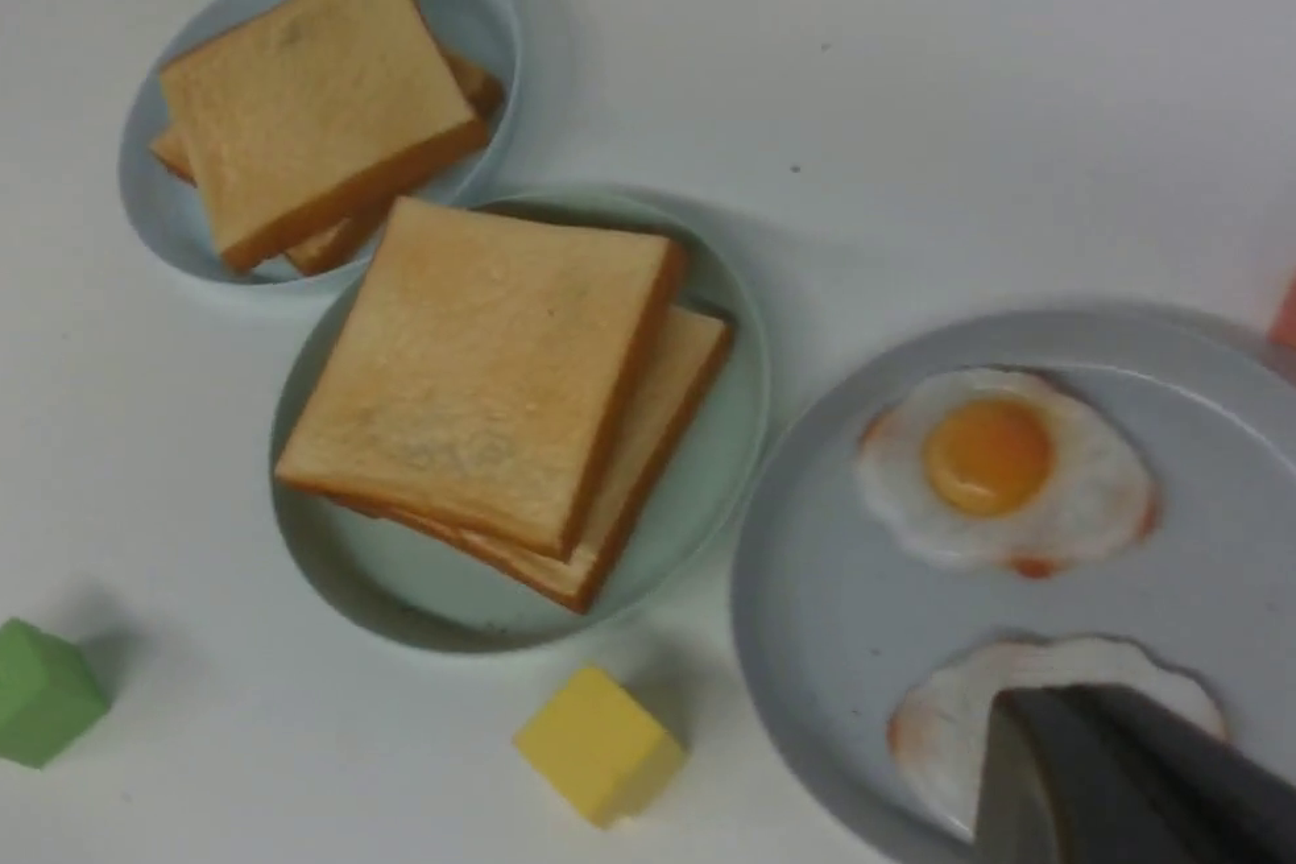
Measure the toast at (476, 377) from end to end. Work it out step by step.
True size ≈ 10.9 cm
Endpoints: (421, 516), (538, 223)
Size in the image = √((538 - 421)² + (516 - 223)²) = 315 px
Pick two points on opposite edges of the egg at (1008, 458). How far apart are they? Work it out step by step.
True size ≈ 6.4 cm
Endpoints: (999, 564), (1017, 372)
Size in the image = √((1017 - 999)² + (564 - 372)²) = 193 px
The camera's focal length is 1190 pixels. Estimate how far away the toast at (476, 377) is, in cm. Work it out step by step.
Distance from the camera = focal length × true size / size in the image = 1190 × 10.9 / 315 = 41.2 cm
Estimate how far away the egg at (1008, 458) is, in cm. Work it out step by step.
Distance from the camera = focal length × true size / size in the image = 1190 × 6.4 / 193 = 39.5 cm
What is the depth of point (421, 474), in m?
0.398
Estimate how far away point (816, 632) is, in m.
0.378
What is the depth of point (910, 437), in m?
0.386
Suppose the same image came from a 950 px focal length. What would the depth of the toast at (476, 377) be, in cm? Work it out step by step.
Distance from the camera = focal length × true size / size in the image = 950 × 10.9 / 315 = 32.9 cm
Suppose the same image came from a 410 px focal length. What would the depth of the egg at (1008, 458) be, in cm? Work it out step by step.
Distance from the camera = focal length × true size / size in the image = 410 × 6.4 / 193 = 13.6 cm
